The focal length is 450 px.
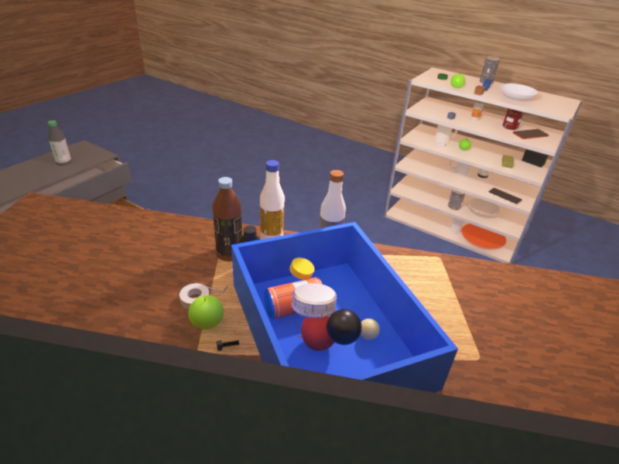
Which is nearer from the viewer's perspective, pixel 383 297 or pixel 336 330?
pixel 336 330

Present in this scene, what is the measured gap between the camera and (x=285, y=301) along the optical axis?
92.6 centimetres

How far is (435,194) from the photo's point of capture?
8.428 ft

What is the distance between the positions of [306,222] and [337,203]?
1.525 meters

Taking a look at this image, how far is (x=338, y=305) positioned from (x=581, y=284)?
0.625 metres

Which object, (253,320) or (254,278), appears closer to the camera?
(253,320)

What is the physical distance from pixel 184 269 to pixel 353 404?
78.0 cm

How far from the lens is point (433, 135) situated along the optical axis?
2.457m

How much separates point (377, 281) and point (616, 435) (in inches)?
25.17

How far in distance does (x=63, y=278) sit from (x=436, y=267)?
0.893 meters

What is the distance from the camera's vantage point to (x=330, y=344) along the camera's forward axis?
0.866 metres

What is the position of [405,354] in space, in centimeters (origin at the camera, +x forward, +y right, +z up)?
(90.2, 19.3, -24.8)

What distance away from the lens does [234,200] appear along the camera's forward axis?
1.027 m

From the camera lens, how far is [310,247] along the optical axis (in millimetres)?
1044

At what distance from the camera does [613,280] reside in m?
1.138

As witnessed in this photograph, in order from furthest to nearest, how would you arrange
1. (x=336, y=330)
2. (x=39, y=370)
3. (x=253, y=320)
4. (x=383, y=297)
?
(x=383, y=297) → (x=253, y=320) → (x=336, y=330) → (x=39, y=370)

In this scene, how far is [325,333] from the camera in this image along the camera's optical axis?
0.853 meters

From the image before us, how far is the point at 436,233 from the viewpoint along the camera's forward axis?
2533 mm

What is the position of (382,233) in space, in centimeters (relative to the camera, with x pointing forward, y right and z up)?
(253.2, 41.4, -0.7)

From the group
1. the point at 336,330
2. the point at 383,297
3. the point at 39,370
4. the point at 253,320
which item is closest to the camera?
the point at 39,370

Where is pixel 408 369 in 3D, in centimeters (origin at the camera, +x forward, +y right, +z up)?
(74.8, 16.6, -23.0)

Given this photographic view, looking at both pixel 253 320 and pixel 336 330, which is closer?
pixel 336 330

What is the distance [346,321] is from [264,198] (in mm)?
406
